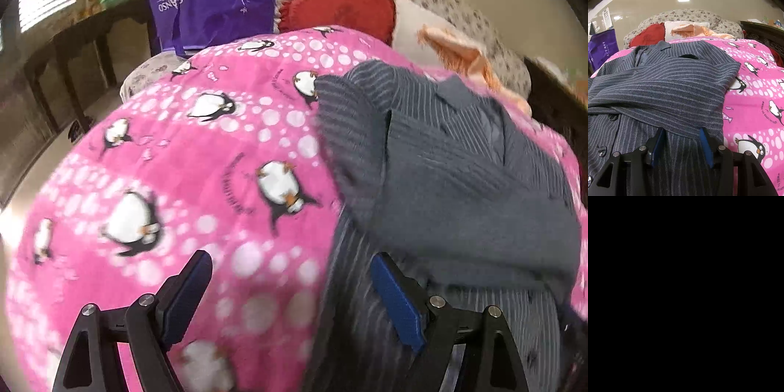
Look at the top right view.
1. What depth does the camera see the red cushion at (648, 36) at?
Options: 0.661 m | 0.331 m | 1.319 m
0.661 m
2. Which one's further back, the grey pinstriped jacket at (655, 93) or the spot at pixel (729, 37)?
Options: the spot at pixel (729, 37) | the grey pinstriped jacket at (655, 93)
the spot at pixel (729, 37)
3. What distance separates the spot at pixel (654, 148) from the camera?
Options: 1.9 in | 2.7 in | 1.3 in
2.7 in
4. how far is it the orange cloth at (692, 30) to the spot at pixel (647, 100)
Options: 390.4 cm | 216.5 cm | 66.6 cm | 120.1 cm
66.6 cm
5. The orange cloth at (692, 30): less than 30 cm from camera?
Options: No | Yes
No
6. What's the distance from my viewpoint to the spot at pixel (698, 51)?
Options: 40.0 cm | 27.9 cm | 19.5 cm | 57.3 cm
19.5 cm
